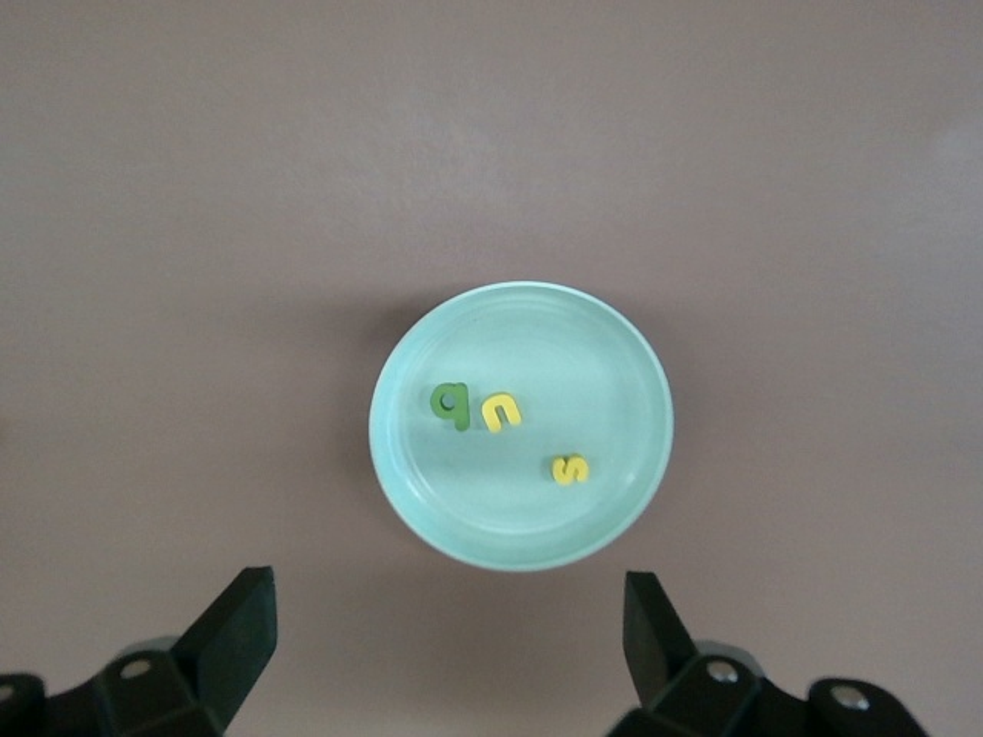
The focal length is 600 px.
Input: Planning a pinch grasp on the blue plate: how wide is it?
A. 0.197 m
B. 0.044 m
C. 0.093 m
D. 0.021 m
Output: A.
